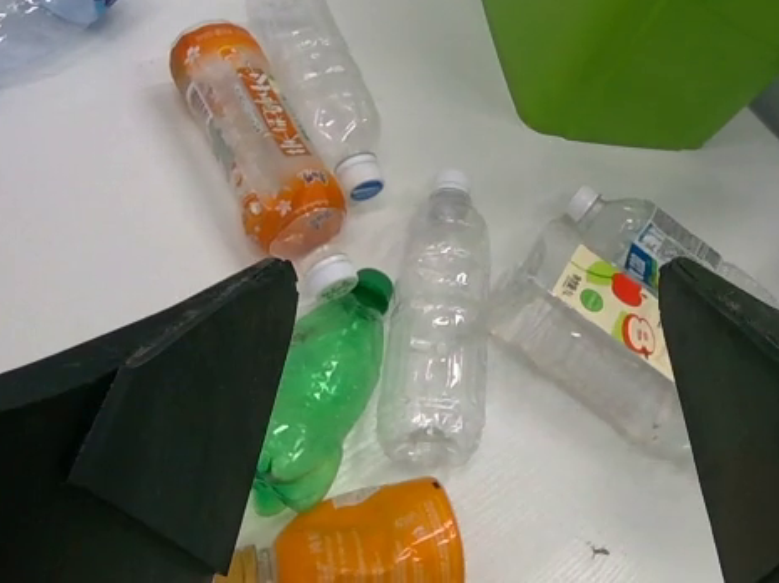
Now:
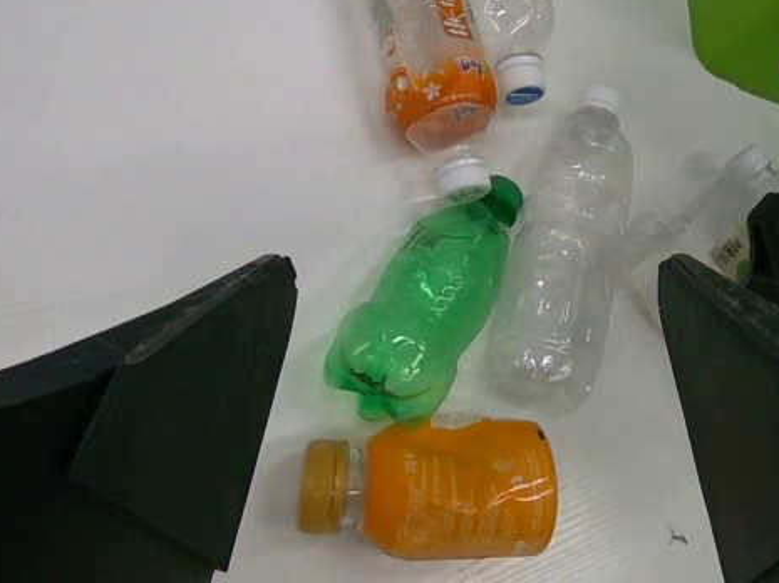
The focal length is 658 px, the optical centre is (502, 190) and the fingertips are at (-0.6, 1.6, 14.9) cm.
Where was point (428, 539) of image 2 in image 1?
out of view
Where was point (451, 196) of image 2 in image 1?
[323, 295]
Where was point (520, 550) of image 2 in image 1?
out of view
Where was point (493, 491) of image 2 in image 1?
[398, 548]
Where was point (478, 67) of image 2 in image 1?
[320, 176]
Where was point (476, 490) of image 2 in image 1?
[382, 551]
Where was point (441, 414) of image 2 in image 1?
[342, 494]
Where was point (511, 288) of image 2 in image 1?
[393, 363]
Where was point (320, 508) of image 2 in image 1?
out of view
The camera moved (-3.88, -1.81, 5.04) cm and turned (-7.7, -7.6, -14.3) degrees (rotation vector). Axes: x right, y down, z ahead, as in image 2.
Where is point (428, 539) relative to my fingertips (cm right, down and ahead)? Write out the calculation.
Same point in image 1: out of view, so can't triangulate
Estimated depth: about 28.8 cm
Right of the camera = (x - centre x) * depth / focal length = (428 - 502) * 28.8 / 658 = -3.2 cm
Down from the camera = (y - centre y) * depth / focal length = (539 - 190) * 28.8 / 658 = 15.3 cm
From the fingertips = (right, down, depth) - fingertips = (-3.2, 15.3, 28.8) - (-0.6, 1.6, 14.9) = (-2.6, 13.7, 13.9) cm
Between the fingers? no
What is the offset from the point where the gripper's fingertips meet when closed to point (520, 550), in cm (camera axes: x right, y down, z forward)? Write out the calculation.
Same point in image 1: out of view, so can't triangulate
Estimated depth: about 30.2 cm
Right of the camera: about 0.8 cm
Down from the camera: about 16.7 cm
From the fingertips = (right, down, depth) - fingertips = (0.8, 16.7, 30.2) - (-0.6, 1.6, 14.9) = (1.4, 15.1, 15.3) cm
Between the fingers? no
